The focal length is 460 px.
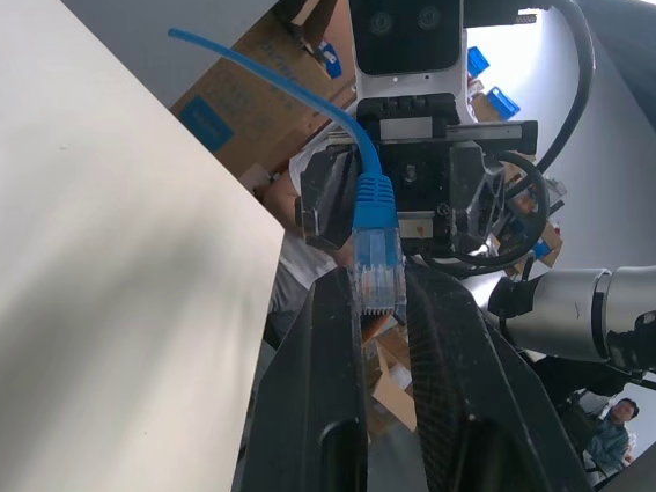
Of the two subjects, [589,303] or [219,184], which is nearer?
[589,303]

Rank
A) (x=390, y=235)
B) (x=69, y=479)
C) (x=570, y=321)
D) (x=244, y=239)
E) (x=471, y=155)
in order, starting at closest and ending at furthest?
(x=390, y=235) → (x=471, y=155) → (x=69, y=479) → (x=570, y=321) → (x=244, y=239)

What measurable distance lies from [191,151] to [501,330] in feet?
1.495

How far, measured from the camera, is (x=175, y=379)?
32.0 cm

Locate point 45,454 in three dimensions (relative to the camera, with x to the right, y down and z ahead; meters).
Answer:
(-0.135, 0.100, 0.223)

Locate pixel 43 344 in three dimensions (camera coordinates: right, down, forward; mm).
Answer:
(-158, 55, 258)

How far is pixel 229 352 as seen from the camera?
0.386 metres

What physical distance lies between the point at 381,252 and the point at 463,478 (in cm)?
5.2

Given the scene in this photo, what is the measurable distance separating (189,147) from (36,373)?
0.424 m

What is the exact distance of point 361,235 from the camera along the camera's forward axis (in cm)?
10.9

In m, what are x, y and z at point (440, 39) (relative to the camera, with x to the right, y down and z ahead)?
(0.042, -0.078, 0.169)

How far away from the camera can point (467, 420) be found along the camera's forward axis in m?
0.059

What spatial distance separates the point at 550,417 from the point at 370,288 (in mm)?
44

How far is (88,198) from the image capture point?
375mm

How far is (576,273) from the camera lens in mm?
318

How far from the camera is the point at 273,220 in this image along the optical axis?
691mm

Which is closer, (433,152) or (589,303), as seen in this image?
(433,152)

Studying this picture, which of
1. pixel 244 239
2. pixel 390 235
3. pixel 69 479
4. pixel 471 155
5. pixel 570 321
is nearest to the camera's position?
pixel 390 235

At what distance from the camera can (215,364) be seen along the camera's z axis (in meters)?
0.363

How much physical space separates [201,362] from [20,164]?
19.8 centimetres

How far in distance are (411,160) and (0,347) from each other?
0.227m

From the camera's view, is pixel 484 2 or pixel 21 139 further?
pixel 21 139

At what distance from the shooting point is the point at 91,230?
353 mm
